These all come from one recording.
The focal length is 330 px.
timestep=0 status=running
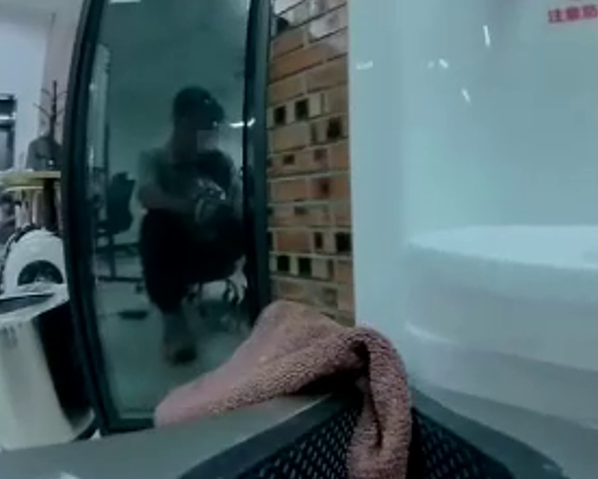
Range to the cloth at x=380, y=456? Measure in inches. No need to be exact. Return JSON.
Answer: {"estimate_in": 3}
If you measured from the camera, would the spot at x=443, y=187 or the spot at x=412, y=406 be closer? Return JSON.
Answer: {"estimate": "spot at x=412, y=406"}
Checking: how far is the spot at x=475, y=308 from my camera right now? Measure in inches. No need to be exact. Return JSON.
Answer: {"estimate_in": 4}
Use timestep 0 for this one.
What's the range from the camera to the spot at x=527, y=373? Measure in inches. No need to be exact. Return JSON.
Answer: {"estimate_in": 3}
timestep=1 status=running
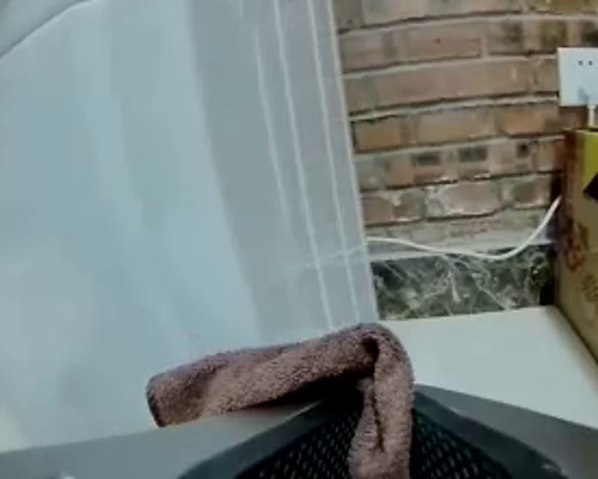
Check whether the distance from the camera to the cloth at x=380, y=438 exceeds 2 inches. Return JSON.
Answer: {"estimate": true}
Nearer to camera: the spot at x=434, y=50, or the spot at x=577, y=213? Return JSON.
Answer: {"estimate": "spot at x=577, y=213"}
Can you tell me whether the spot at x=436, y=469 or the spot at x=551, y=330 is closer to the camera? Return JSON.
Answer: {"estimate": "spot at x=436, y=469"}
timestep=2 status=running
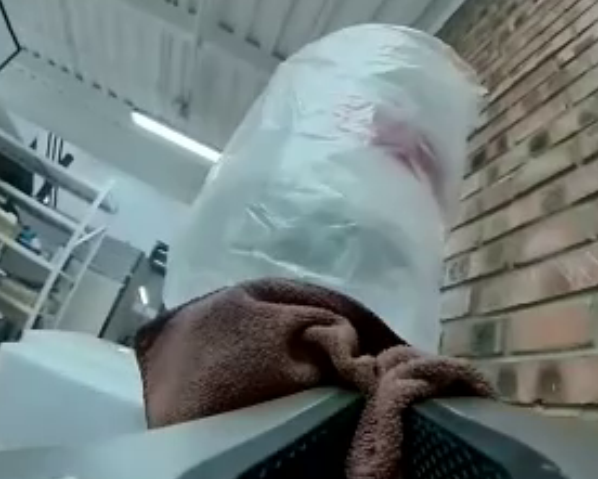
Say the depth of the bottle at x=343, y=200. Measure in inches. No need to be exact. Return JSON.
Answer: {"estimate_in": 9}
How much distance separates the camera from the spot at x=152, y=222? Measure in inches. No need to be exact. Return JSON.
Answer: {"estimate_in": 163}
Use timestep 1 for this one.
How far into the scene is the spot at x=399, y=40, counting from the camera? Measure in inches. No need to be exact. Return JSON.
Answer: {"estimate_in": 16}
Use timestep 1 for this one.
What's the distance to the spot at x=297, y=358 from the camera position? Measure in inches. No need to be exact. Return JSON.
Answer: {"estimate_in": 4}
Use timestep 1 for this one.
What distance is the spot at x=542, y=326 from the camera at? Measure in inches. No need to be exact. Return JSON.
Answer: {"estimate_in": 16}
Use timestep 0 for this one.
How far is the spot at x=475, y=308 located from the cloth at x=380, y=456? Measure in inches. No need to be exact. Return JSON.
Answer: {"estimate_in": 2}
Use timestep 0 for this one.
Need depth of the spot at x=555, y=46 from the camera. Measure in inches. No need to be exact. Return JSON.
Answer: {"estimate_in": 3}
